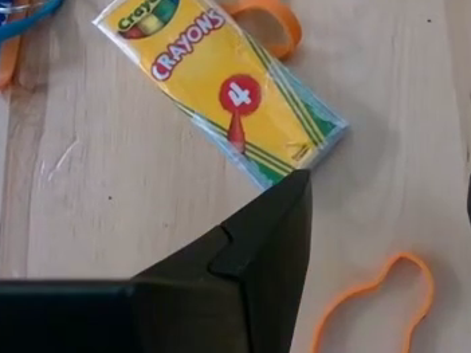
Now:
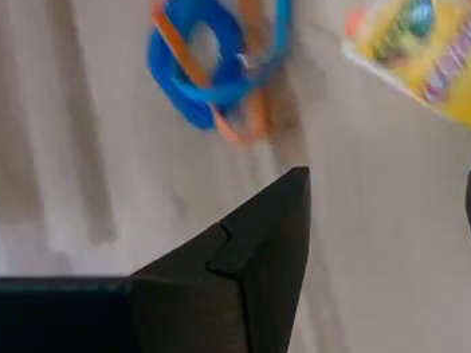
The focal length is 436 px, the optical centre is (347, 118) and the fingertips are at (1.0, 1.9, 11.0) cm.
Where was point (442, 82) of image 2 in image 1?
[169, 62]
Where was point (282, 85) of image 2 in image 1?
[40, 49]
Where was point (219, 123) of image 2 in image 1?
out of view
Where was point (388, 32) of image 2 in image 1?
[136, 11]
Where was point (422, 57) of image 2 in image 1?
[159, 38]
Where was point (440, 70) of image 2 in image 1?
[171, 51]
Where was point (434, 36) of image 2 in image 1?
[173, 23]
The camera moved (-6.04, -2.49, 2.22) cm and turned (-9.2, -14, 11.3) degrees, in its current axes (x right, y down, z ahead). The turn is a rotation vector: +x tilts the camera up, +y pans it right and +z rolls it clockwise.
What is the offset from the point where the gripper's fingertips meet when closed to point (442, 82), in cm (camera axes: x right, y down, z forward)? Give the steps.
In image 1: (169, 62)
Lens distortion: small
Corrected for the turn = (169, 62) rotated by (9.2, 14, -11.3) degrees = (267, 20)
Disparity in x = 267 - 442 = -175 px
Pixels from centre = 267 - 347 = -80 px
Depth = (focal length · move right - pixels from centre · move ahead) / disparity = (436 · (-6.04) - (-80) · 2.22) / (-175) = (-2633.44 - (-177.6)) / (-175) = -2455.84 / (-175) = 14.0 cm
Right of the camera = (x - centre x) · depth / focal length = (442 - 347) · 14.0 / 436 = 3.1 cm
Down from the camera = (y - centre y) · depth / focal length = (82 - 118) · 14.0 / 436 = -1.2 cm
From the fingertips = (right, down, depth) - fingertips = (3.1, -1.2, 14.0) - (1.0, 1.9, 11.0) = (2.1, -3.1, 3.0) cm
Between the fingers? no
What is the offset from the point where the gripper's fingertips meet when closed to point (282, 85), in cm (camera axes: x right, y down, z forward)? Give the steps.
In image 1: (40, 49)
Lens distortion: small
Corrected for the turn = (40, 49) rotated by (9.2, 14, -11.3) degrees = (160, 35)
Disparity in x = 160 - 282 = -122 px
Pixels from centre = 160 - 347 = -187 px
Depth = (focal length · move right - pixels from centre · move ahead) / disparity = (436 · (-6.04) - (-187) · 2.22) / (-122) = (-2633.44 - (-415.14)) / (-122) = -2218.3 / (-122) = 18.2 cm
Right of the camera = (x - centre x) · depth / focal length = (282 - 347) · 18.2 / 436 = -2.7 cm
Down from the camera = (y - centre y) · depth / focal length = (85 - 118) · 18.2 / 436 = -1.4 cm
From the fingertips = (right, down, depth) - fingertips = (-2.7, -1.4, 18.2) - (1.0, 1.9, 11.0) = (-3.7, -3.3, 7.2) cm
Between the fingers? no
